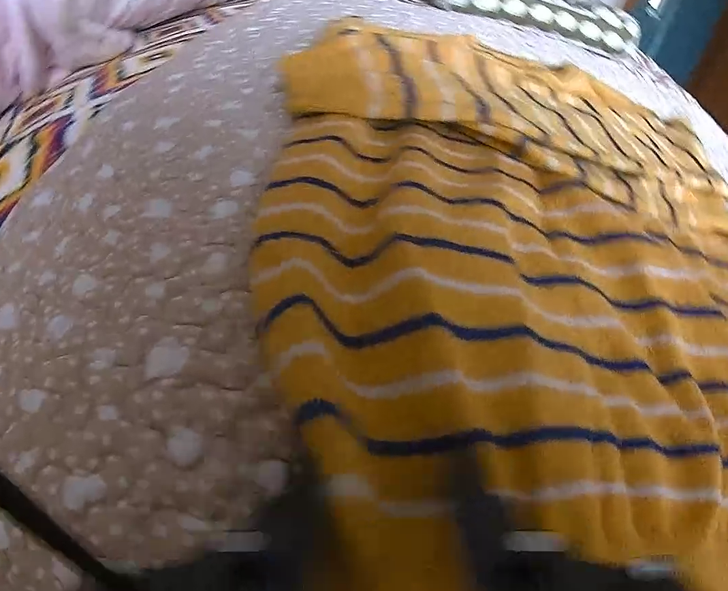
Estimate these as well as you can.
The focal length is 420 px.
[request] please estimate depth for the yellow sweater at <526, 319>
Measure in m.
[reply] 0.156 m or so.
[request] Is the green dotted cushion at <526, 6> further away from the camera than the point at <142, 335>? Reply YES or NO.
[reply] YES
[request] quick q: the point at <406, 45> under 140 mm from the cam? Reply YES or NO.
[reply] NO
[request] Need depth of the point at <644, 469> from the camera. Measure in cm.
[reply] Roughly 12.0 cm from the viewpoint.
